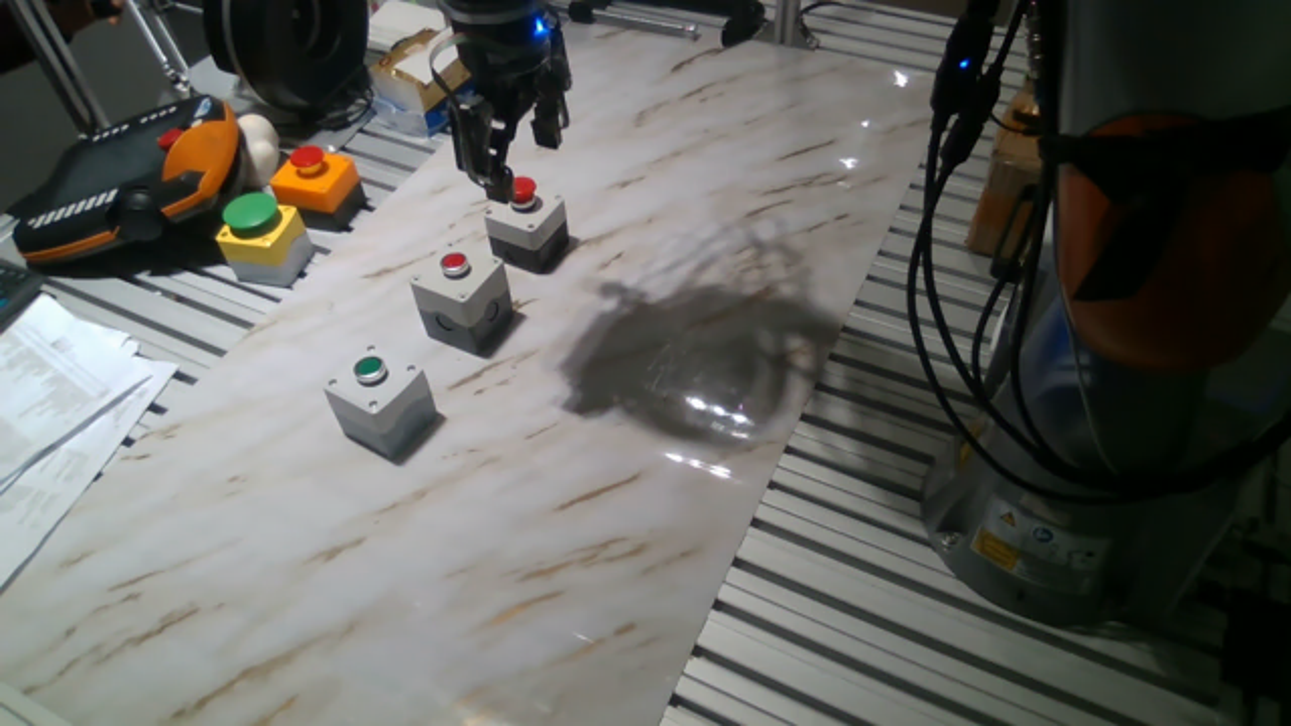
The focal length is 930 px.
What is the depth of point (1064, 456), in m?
0.67
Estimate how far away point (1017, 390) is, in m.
0.69
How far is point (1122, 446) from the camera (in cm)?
65.3
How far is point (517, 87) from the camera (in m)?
0.78
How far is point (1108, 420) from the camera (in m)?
0.66
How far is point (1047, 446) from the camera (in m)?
0.67
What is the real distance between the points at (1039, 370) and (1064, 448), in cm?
6.0
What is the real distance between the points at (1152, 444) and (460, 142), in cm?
56.9
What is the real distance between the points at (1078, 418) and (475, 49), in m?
0.53
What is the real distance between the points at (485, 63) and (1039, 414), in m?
0.50
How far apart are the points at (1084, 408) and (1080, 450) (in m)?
0.03
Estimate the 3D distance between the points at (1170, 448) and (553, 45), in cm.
58.2
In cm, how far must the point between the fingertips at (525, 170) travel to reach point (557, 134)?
4.7
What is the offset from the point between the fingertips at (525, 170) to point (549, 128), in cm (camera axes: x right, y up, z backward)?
2.1, 4.1, -0.9
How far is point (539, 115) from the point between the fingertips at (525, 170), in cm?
5.3
